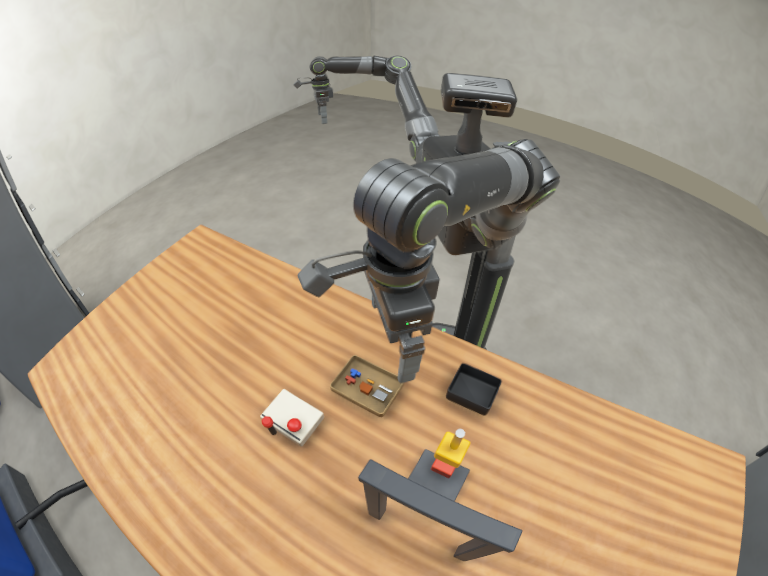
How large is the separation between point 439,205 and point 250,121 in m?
5.37

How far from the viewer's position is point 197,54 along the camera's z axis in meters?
3.43

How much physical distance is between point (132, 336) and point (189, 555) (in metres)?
0.74

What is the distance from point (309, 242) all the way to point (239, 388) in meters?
1.97

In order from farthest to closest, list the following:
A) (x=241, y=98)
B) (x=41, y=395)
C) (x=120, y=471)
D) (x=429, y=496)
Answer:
(x=241, y=98)
(x=41, y=395)
(x=120, y=471)
(x=429, y=496)

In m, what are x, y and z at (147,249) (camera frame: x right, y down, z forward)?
(-2.077, -0.338, 2.753)

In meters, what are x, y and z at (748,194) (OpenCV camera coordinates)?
(6.392, -1.640, 4.009)

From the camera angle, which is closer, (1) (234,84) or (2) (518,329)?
(2) (518,329)

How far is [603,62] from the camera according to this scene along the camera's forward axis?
438.5 cm

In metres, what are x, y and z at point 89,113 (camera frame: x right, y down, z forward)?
(-3.030, -1.795, 2.614)

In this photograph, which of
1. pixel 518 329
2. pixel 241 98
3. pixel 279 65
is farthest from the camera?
pixel 279 65

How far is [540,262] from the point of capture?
2.65m

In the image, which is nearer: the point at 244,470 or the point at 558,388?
the point at 244,470

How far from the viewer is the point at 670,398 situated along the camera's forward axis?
1755mm

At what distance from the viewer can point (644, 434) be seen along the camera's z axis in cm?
79.6

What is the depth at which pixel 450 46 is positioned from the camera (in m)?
5.57

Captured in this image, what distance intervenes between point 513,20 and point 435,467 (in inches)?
259.14

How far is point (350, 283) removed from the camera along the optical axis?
8.089 feet

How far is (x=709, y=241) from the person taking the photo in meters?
3.02

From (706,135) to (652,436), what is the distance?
6314 mm

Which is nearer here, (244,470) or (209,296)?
(244,470)

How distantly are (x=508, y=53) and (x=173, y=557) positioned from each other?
7.01 metres

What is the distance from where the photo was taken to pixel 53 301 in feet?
5.15
